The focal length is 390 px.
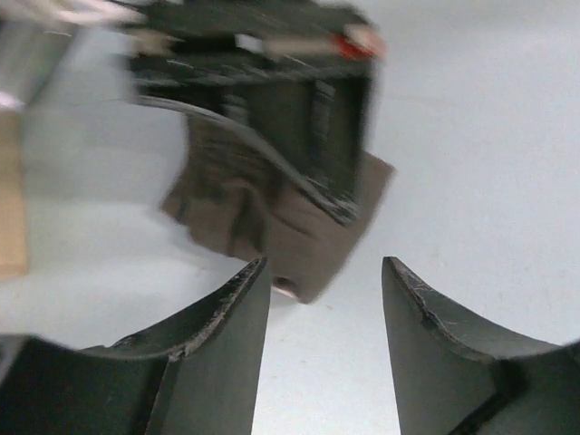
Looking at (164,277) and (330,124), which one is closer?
(330,124)

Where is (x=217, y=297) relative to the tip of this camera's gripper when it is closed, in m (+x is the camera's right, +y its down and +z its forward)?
(-0.033, 0.002, -0.043)

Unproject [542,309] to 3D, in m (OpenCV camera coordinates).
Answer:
(0.145, 0.053, 0.210)

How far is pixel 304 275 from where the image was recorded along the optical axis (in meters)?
0.229

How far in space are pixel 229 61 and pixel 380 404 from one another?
198mm

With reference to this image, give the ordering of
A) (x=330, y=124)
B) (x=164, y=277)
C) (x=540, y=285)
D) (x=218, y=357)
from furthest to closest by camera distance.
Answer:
1. (x=164, y=277)
2. (x=540, y=285)
3. (x=330, y=124)
4. (x=218, y=357)

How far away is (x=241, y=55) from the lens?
151 mm

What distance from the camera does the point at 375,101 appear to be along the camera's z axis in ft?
0.806

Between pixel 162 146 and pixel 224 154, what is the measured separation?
0.060 m

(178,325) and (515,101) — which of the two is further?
(515,101)

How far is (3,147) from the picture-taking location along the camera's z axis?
0.279m

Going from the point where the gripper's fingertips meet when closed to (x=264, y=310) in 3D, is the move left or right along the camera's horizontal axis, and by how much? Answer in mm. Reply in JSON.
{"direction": "left", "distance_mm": 22}

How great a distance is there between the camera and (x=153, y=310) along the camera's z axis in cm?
25.8

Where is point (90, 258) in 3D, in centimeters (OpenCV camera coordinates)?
(-13.1, 2.7, 27.1)

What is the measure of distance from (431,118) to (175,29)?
6.40 inches

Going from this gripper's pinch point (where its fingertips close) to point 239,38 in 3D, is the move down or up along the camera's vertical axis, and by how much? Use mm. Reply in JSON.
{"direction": "up", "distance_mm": 85}

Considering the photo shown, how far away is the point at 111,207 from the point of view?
0.273m

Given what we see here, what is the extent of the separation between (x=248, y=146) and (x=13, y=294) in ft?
0.629

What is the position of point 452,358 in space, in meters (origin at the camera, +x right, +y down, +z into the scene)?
(0.027, 0.023, 0.062)

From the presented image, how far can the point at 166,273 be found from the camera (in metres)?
0.259

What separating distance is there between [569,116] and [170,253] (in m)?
0.263

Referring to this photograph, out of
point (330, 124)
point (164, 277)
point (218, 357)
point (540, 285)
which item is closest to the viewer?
point (218, 357)

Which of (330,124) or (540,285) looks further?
(540,285)

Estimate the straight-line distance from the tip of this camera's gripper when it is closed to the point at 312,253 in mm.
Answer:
79

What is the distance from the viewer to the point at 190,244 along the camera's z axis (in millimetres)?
259

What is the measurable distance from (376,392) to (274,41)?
0.193 meters

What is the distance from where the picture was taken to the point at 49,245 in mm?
279
